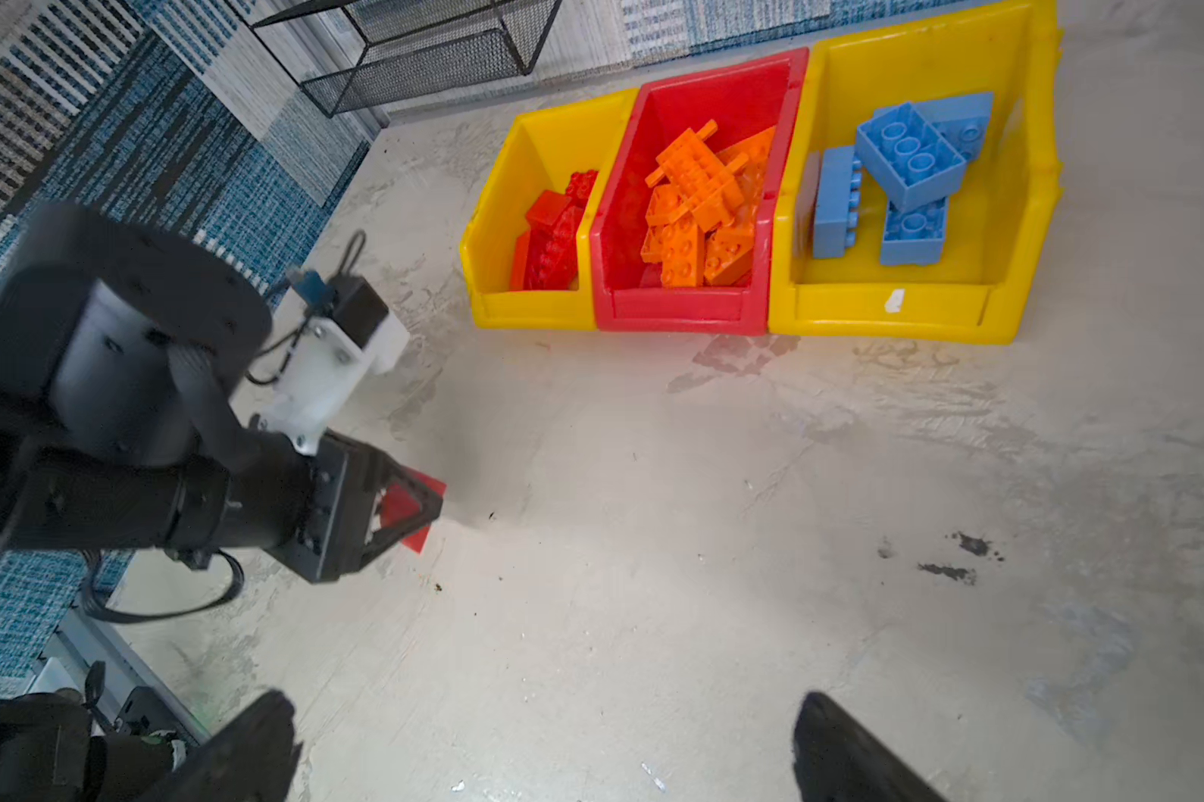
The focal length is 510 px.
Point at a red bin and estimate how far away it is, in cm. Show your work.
Pixel: (746, 95)
Edge pixels: (671, 330), (711, 70)
Size in the image = sqrt((711 - 671)^2 + (330 - 70)^2) = 263 px
True size ≈ 18.3 cm
Distance from the camera = focal length * true size / size in the image = 510 * 18.3 / 263 = 35.5 cm
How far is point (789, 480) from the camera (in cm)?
31.2
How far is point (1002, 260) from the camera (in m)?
0.270
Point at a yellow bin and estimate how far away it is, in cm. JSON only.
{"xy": [989, 47], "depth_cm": 29.9}
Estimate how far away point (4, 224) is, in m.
0.516
